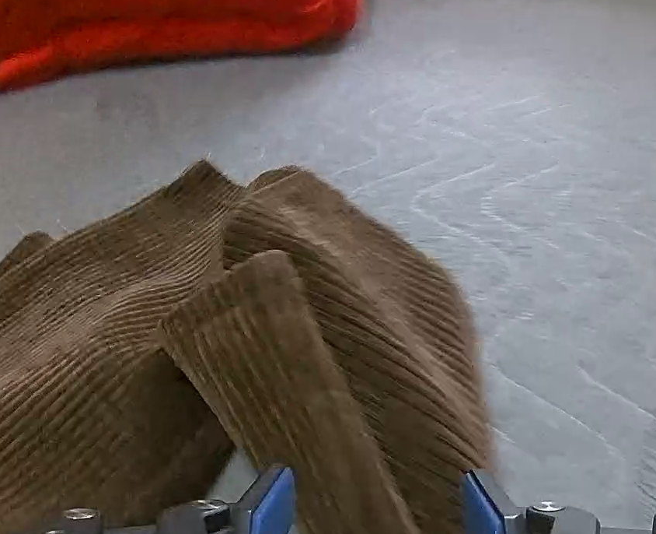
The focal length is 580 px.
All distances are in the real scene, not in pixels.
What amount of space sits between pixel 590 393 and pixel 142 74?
0.62m

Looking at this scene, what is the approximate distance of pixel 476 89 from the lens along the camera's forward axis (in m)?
0.51

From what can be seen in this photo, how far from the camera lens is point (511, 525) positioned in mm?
89

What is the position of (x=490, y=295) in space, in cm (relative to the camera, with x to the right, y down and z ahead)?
(8.2, 1.4, 29.0)

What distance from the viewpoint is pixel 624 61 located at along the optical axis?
556 millimetres

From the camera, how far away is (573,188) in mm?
361

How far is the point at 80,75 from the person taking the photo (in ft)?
2.38

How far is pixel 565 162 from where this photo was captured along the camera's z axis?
39.0 cm

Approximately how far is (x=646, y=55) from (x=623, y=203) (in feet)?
1.18

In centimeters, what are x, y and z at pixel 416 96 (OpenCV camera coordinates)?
(7.5, -15.3, 50.1)

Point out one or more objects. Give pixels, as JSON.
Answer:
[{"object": "leg strip", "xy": [308, 413]}]

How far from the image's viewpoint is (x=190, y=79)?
617 millimetres

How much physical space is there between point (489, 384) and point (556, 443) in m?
0.04

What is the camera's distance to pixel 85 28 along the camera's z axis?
70.0 centimetres

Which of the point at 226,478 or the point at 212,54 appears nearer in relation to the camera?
the point at 226,478

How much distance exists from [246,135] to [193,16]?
31.0cm

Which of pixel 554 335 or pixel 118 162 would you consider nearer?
pixel 554 335
